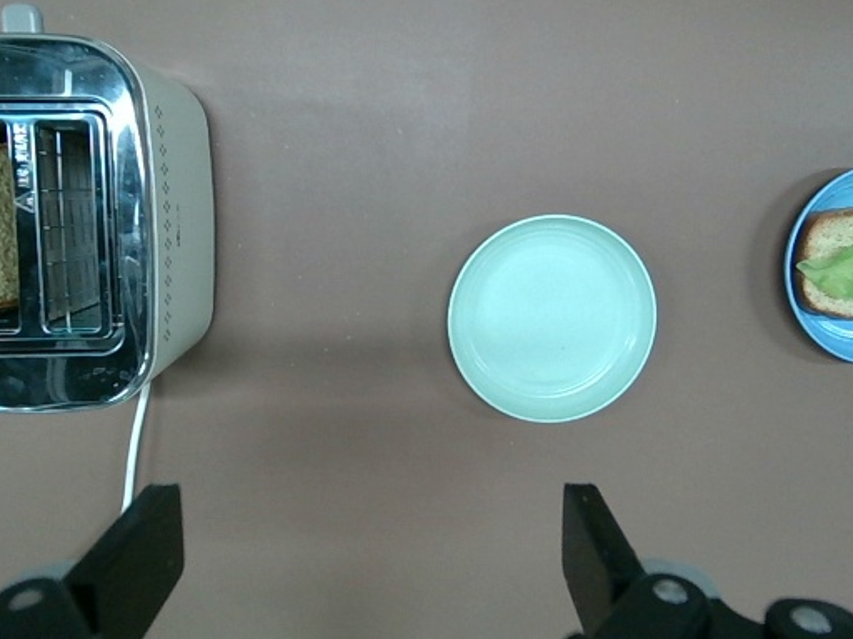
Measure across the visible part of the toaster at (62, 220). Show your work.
Physical size ≈ 24.3 cm
Opposite edges: (47, 34), (77, 407)
Apparent size = √((77 - 47)² + (407 - 34)²) = 374 px
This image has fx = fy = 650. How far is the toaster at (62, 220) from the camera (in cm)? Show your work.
Depth = focal length × physical size / apparent size = 650 × 24.3 / 374 = 42.2 cm
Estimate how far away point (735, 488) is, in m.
0.656
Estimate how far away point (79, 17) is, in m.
0.578
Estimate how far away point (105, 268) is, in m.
0.423
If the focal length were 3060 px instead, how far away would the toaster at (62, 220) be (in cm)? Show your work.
Depth = focal length × physical size / apparent size = 3060 × 24.3 / 374 = 198.8 cm
